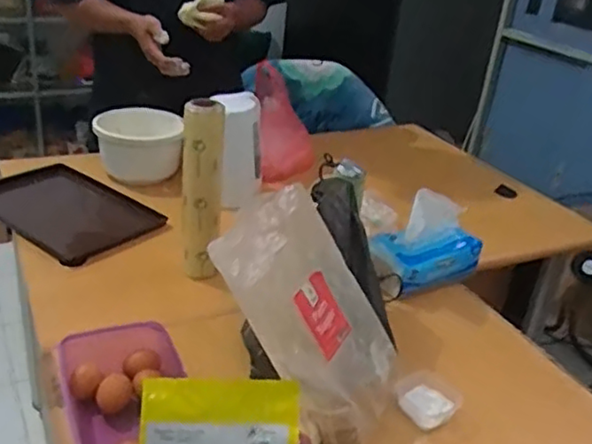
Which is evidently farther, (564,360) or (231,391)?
(564,360)

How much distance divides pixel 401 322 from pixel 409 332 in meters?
0.03

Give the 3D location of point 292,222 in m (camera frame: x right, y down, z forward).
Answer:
(-0.005, 0.001, 0.832)

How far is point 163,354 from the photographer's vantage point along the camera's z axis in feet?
2.95

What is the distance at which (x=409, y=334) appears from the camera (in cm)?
103.4

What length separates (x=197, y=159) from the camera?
1.05 metres

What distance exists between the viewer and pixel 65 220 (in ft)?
4.90

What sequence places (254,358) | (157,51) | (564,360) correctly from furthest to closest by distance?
(564,360), (157,51), (254,358)

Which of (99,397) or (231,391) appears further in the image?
(99,397)

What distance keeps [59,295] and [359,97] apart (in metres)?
1.29

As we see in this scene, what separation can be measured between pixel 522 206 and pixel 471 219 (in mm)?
185

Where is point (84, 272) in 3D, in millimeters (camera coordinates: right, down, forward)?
(-386, 92, 1161)

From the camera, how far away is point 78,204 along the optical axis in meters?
1.49

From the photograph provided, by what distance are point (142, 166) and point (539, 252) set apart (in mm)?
921

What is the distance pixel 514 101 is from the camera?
264.9 centimetres

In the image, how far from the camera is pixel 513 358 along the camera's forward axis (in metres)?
1.02

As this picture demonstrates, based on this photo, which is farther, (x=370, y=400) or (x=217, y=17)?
(x=217, y=17)

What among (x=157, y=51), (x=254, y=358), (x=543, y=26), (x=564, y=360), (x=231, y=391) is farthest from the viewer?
(x=543, y=26)

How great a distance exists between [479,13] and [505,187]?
47.37 inches

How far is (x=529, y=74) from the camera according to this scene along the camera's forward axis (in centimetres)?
258.3

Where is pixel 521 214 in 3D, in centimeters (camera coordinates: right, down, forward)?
(52.0, -1.8, 153.1)

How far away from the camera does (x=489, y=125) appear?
2.77 metres

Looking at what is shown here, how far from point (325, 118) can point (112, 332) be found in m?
1.35
